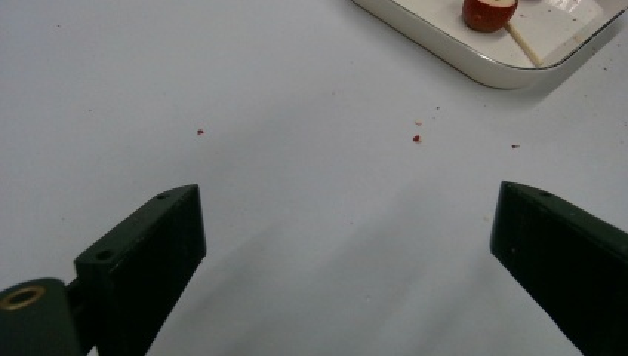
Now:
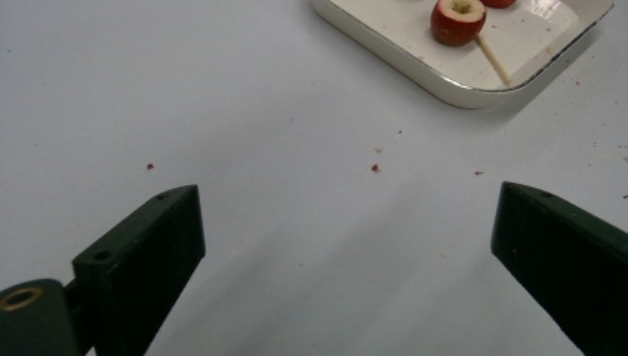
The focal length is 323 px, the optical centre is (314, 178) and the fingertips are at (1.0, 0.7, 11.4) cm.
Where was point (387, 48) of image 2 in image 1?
[424, 29]
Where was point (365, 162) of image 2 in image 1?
[404, 135]
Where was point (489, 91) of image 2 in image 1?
[522, 68]
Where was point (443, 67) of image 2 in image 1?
[477, 47]
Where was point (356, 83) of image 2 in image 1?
[392, 63]
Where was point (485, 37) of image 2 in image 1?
[515, 24]
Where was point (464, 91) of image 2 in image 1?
[498, 68]
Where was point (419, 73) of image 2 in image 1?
[454, 52]
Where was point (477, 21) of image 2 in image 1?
[510, 6]
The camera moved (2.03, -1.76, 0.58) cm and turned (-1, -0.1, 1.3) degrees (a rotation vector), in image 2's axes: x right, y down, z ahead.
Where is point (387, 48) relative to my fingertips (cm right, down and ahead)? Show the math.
In image 1: (424, 29)
Lens distortion: small
With the camera's turn undone = (424, 29) rotated by (1, 0.1, -1.3) degrees = (422, 20)
Parallax in x = 422 − 387 = 35 px
Pixels from centre = 422 − 314 = 108 px
Depth = (focal length × move right − pixels from centre × move ahead) / parallax = (323 × 2.03 − 108 × 0.58) / 35 = (655.69 − 62.64) / 35 = 593.05 / 35 = 16.9 cm
Right of the camera = (x − centre x) × depth / focal length = (387 − 314) × 16.9 / 323 = 3.8 cm
Down from the camera = (y − centre y) × depth / focal length = (48 − 178) × 16.9 / 323 = -6.8 cm
Offset = (right, down, depth) − fingertips = (3.8, -6.8, 16.9) − (1.0, 0.7, 11.4) = (2.8, -7.5, 5.5) cm
Would closing now pinch that exact spot? no
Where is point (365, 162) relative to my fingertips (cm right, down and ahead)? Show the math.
In image 1: (404, 135)
Lens distortion: small
With the camera's turn undone = (404, 135) rotated by (1, 0.1, -1.3) degrees = (404, 127)
Parallax in x = 404 − 365 = 39 px
Pixels from centre = 404 − 314 = 90 px
Depth = (focal length × move right − pixels from centre × move ahead) / parallax = (323 × 2.03 − 90 × 0.58) / 39 = (655.69 − 52.2) / 39 = 603.49 / 39 = 15.5 cm
Right of the camera = (x − centre x) × depth / focal length = (365 − 314) × 15.5 / 323 = 2.4 cm
Down from the camera = (y − centre y) × depth / focal length = (162 − 178) × 15.5 / 323 = -0.8 cm
Offset = (right, down, depth) − fingertips = (2.4, -0.8, 15.5) − (1.0, 0.7, 11.4) = (1.4, -1.5, 4.1) cm
Would closing now pinch that exact spot? no
